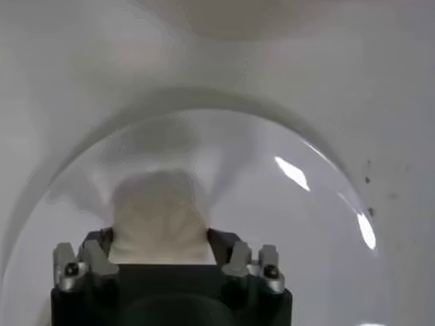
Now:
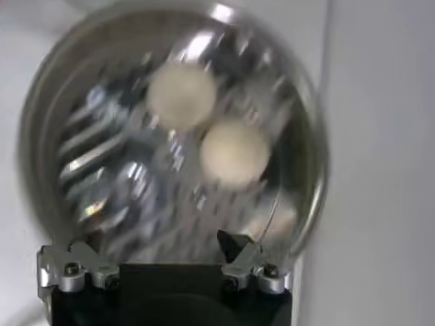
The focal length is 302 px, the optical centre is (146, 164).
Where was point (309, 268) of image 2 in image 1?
out of view
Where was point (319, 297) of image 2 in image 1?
out of view
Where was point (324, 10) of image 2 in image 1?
out of view
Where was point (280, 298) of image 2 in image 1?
on the gripper
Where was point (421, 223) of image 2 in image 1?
out of view
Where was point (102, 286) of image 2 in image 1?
on the gripper
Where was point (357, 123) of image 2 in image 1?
out of view
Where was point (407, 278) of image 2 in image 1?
out of view
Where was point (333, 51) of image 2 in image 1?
out of view
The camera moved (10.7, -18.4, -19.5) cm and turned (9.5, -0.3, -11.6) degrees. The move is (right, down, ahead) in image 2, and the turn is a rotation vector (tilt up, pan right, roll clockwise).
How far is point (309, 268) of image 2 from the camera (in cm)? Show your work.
Same point in image 1: out of view, so can't triangulate
Depth ≈ 48.9 cm
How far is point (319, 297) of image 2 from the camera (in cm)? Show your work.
Same point in image 1: out of view, so can't triangulate
Depth ≈ 47.7 cm
